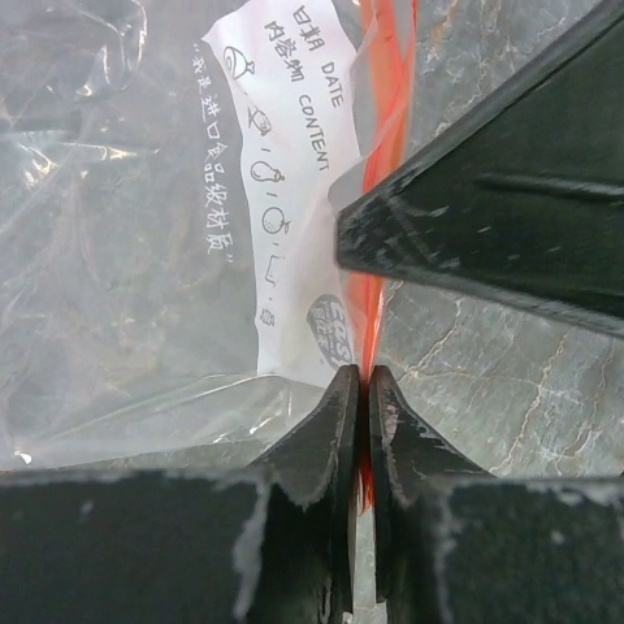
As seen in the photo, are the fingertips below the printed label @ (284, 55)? Yes.
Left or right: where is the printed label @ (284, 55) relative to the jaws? Left.
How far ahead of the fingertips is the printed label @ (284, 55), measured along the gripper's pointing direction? 218 mm.
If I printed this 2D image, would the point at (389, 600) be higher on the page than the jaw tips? No.
